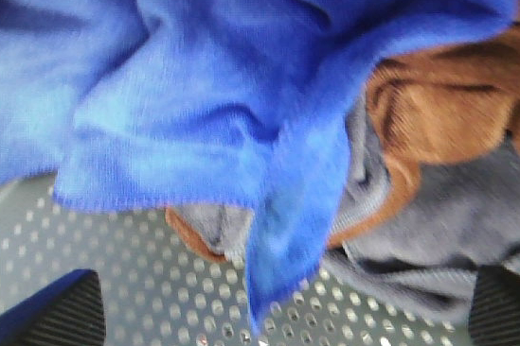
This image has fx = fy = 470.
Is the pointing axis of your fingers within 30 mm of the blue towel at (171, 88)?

Nope

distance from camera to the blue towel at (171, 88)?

About 175 mm from the camera.

